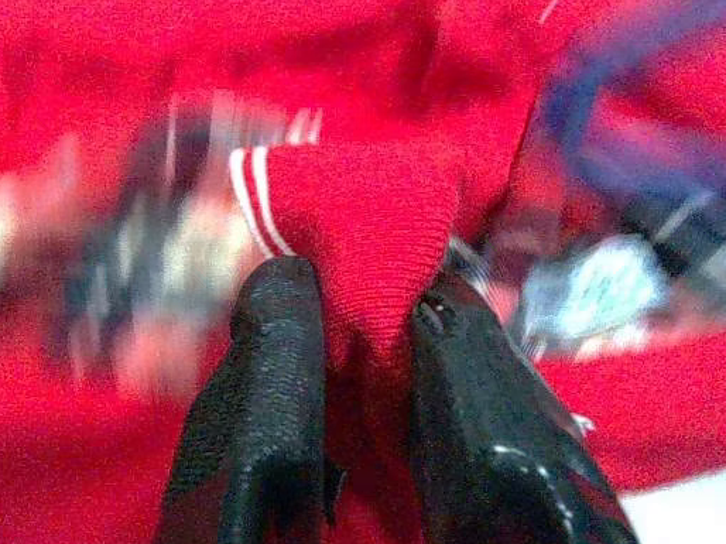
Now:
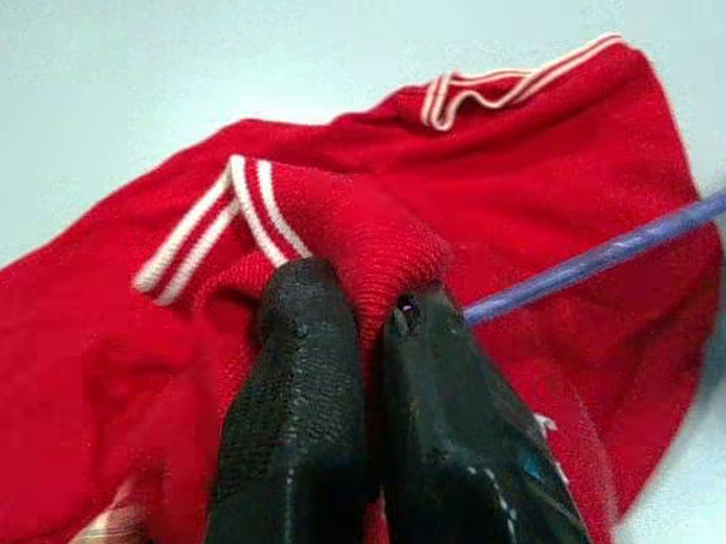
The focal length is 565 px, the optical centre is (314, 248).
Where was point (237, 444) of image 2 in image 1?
on the gripper
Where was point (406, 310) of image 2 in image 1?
on the gripper
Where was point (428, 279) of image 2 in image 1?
on the gripper
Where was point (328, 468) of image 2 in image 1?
on the gripper
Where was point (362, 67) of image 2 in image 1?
out of view
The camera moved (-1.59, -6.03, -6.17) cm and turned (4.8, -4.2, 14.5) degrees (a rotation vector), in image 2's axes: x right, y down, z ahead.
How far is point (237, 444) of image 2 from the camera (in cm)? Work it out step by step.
Match in image 1: it moves with the camera, so can't triangulate
Depth by eye ≈ 6.1 cm
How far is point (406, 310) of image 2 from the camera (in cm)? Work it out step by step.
Match in image 1: it moves with the camera, so can't triangulate
Depth by eye ≈ 7.2 cm
